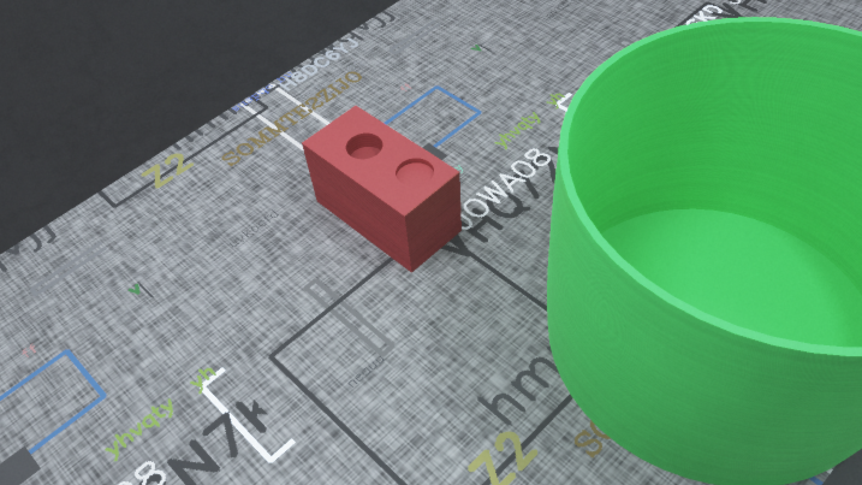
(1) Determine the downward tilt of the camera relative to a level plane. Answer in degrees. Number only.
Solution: 51
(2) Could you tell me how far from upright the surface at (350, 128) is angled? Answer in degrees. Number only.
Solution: 90
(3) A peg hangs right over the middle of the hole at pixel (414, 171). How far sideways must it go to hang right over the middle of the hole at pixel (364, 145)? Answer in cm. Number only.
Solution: 3.6
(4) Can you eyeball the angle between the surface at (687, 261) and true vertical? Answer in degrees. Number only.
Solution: 90
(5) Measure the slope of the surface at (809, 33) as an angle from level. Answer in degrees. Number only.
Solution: 90
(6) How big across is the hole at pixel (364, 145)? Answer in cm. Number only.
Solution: 2.1
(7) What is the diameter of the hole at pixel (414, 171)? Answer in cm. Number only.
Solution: 2.1
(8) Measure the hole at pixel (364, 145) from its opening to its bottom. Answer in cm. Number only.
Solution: 1.0
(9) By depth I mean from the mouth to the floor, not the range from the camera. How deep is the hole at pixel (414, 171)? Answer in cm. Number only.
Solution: 0.4
